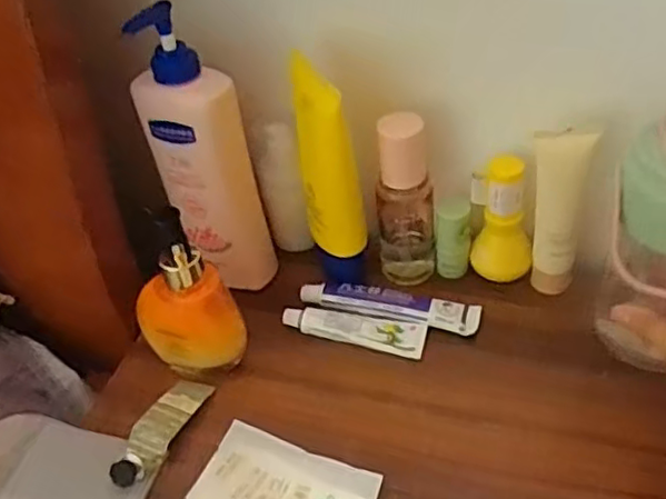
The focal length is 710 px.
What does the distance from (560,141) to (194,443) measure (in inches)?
12.06

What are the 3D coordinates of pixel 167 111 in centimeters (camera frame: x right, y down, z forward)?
(-10.9, -9.1, 47.2)

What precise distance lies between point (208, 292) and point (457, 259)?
0.198m

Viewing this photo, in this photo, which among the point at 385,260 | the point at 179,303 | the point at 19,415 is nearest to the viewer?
the point at 179,303

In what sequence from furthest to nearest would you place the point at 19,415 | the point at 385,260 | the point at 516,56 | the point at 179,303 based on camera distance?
the point at 516,56, the point at 385,260, the point at 19,415, the point at 179,303

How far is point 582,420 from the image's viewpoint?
1.510ft

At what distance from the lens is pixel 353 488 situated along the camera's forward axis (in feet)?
1.390

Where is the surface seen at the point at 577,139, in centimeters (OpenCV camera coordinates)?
(15.8, -7.1, 45.4)

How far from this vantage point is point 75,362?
0.599 m

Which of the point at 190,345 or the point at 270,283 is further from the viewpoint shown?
the point at 270,283

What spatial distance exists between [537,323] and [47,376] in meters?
0.359

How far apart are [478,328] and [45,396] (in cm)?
31.8

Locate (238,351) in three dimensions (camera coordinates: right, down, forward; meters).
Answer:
(-0.065, 0.070, 0.489)

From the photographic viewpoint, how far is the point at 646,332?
41.4 centimetres

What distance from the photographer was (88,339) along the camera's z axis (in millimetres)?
591

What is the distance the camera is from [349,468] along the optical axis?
0.432 metres

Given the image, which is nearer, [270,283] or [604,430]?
[604,430]

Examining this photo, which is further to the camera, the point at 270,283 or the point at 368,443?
the point at 270,283

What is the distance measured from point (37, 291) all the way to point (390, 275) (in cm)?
28.4

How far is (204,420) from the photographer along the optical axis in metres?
0.471

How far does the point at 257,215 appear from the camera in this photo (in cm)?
54.9

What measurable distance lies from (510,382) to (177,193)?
0.269m

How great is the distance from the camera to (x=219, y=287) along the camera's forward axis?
1.532 feet
